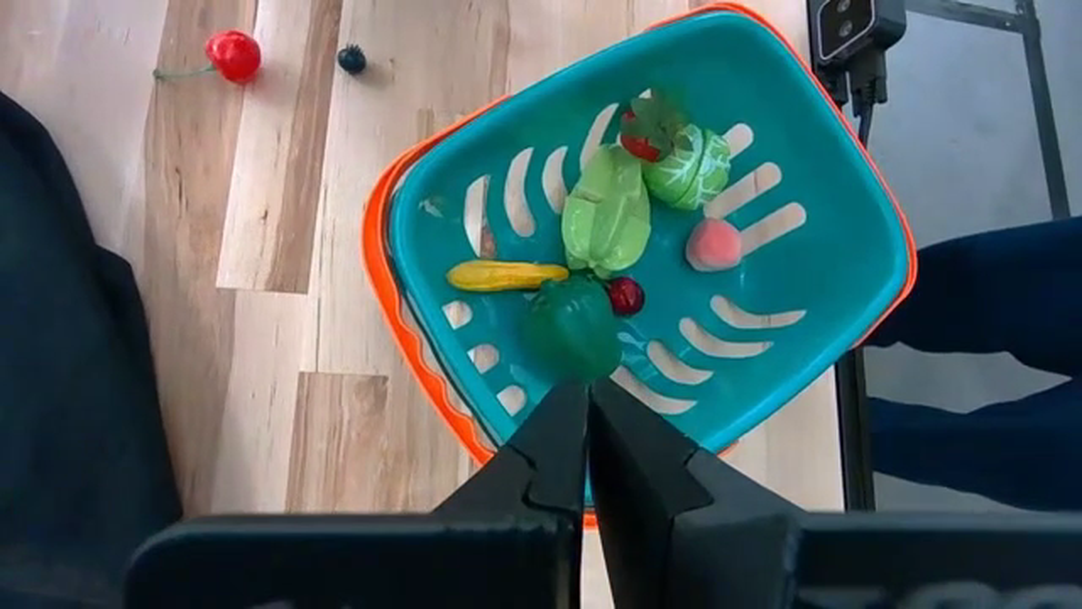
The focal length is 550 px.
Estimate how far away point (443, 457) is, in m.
0.286
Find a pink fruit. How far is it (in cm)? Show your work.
Position in the image: (715, 252)
Opposite edges: (687, 245), (741, 245)
Size in pixels = 741 - 687 = 54 px
Physical size ≈ 3.0 cm
Depth = focal length * physical size / size in pixels = 550 * 3.0 / 54 = 30.6 cm
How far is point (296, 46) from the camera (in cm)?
30.4
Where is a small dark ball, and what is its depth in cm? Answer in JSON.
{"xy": [350, 56], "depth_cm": 30.0}
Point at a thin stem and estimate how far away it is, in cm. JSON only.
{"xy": [159, 75], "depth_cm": 28.5}
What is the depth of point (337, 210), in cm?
29.5
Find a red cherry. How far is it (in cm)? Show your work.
Position in the image: (234, 56)
Opposite edges: (218, 71), (250, 39)
Size in pixels = sqrt((250 - 218)^2 + (71 - 39)^2) = 45 px
Physical size ≈ 2.4 cm
Depth = focal length * physical size / size in pixels = 550 * 2.4 / 45 = 29.3 cm
